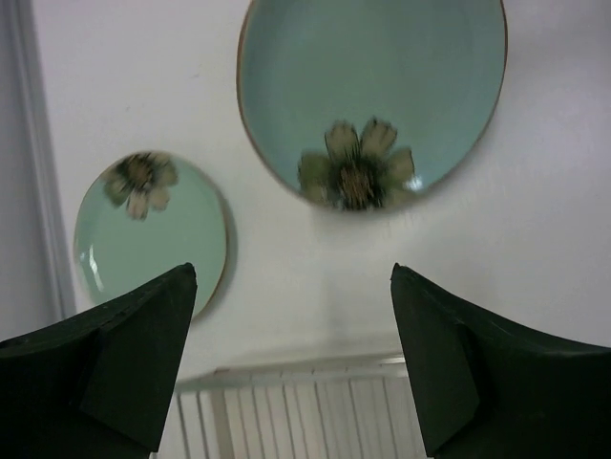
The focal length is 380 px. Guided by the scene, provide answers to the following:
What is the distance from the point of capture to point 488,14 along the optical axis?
0.857 feet

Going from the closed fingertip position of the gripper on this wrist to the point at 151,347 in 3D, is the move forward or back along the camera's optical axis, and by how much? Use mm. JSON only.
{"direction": "back", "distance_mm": 40}

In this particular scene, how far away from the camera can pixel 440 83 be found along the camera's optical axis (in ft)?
0.945

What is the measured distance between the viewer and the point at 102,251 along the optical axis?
43.7cm

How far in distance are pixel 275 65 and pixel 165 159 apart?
20.4cm

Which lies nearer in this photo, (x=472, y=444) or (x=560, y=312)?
(x=472, y=444)

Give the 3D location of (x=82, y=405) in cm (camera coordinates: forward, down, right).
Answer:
(7.7, 3.6, -4.7)

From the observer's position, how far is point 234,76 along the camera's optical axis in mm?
403

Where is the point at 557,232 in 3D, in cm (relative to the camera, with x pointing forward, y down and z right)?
(31.9, 0.3, 21.4)

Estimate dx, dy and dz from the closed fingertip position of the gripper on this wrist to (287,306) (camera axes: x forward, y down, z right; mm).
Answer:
(233, 59, -15)

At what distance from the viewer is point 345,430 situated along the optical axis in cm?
35.1

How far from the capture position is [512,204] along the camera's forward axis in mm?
329

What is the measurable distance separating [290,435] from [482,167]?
0.313 meters

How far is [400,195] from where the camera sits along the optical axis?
1.012 ft

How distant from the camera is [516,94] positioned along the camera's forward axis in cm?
32.9

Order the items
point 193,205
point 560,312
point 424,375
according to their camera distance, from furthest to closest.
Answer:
point 193,205 → point 560,312 → point 424,375

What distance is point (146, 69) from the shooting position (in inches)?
17.07

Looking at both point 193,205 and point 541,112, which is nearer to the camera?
point 541,112

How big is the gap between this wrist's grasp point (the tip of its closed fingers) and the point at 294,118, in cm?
16.4

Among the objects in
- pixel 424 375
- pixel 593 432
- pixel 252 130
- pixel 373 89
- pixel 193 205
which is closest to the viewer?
pixel 593 432

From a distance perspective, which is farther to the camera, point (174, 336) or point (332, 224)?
point (332, 224)

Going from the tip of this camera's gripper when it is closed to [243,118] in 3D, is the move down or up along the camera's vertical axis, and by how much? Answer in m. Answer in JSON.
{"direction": "up", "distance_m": 0.095}

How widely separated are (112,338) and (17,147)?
54.6cm

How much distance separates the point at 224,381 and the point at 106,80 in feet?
1.274

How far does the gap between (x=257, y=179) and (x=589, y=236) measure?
30.8 centimetres

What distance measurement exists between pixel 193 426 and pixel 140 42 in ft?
1.437

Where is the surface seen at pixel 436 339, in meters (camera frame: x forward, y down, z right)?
(0.098, 0.029, 0.034)
